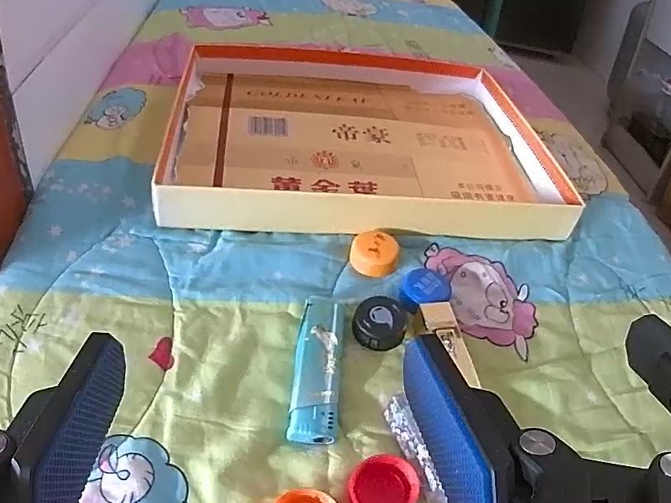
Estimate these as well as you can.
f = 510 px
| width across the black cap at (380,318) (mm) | 29 |
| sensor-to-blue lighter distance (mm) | 230 |
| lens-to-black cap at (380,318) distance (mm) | 262 |
